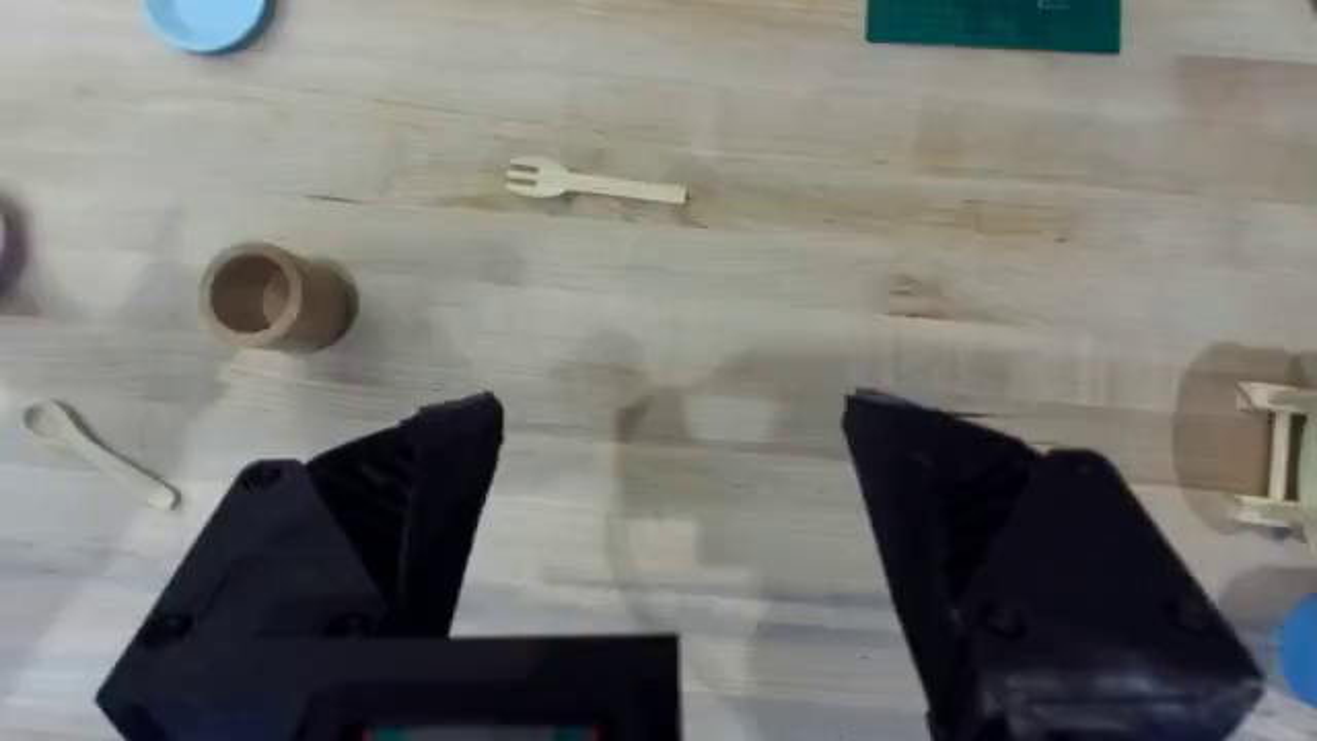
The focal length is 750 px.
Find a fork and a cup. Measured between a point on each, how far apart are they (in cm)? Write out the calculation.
Fork: pixel (597, 186), depth ≈ 47.1 cm
Cup: pixel (276, 295), depth ≈ 44.3 cm
Difference in the image plane ≈ 20.0 cm
Depth difference = 47.1 - 44.3 = 2.8 cm
Distance = √(difference in the image plane² + depth difference²) = √(20.0² + 2.8²) = 20.2 cm
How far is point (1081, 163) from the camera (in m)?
0.482
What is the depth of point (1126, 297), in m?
0.477
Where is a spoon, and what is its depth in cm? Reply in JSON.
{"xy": [93, 453], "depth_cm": 46.2}
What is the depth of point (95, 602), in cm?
45.8
